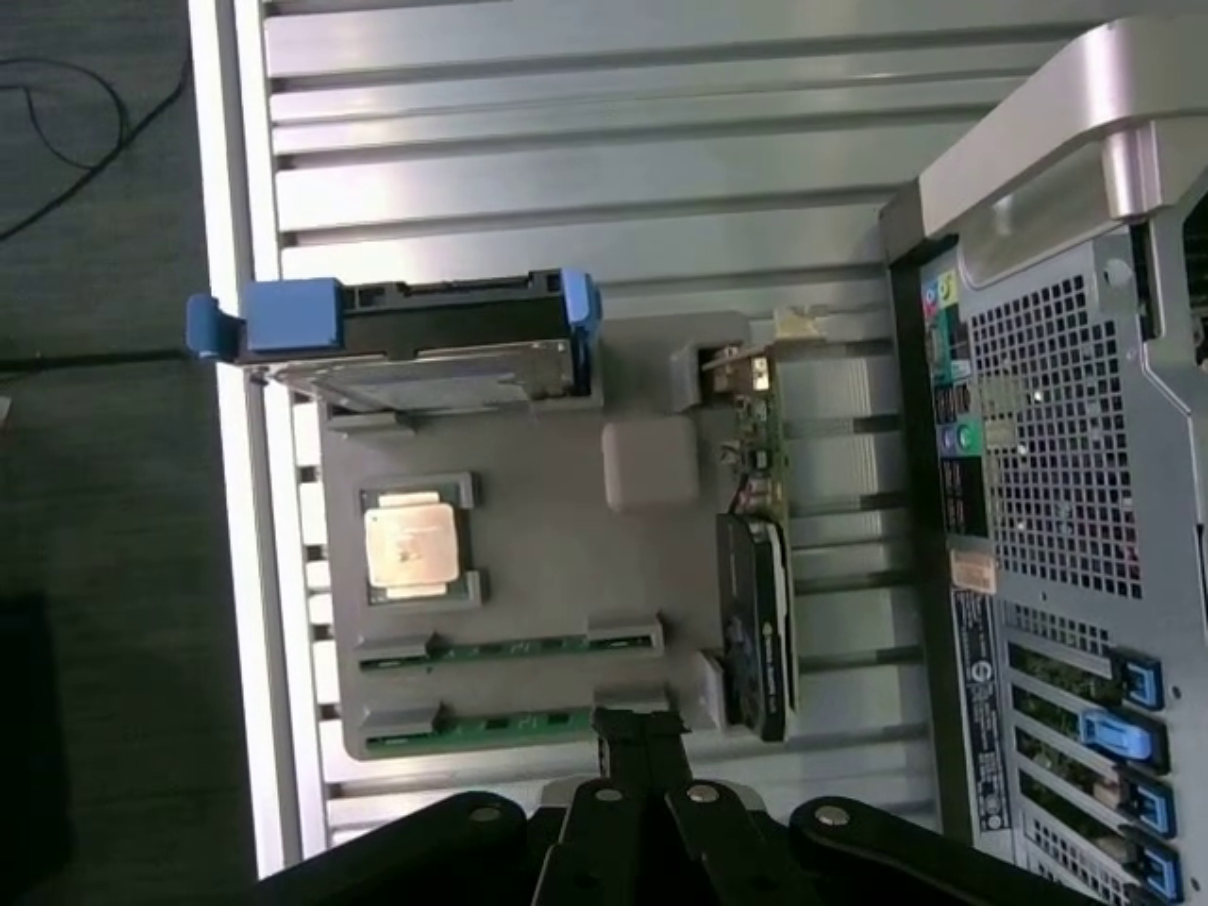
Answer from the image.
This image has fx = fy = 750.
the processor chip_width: 4.4 cm
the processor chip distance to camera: 35.2 cm
